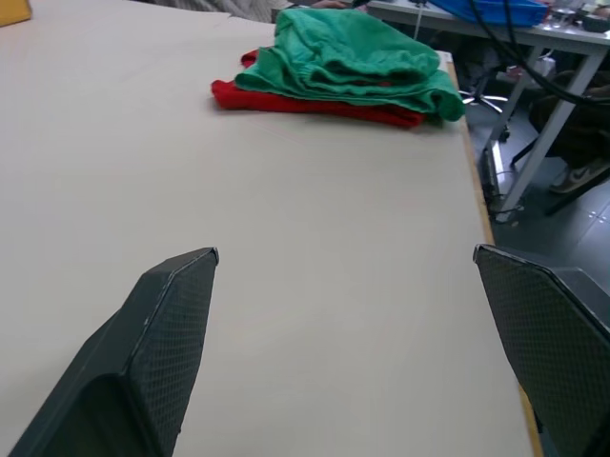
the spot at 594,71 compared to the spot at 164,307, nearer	spot at 164,307
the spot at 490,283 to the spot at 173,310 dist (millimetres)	76
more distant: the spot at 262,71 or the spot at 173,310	spot at 262,71
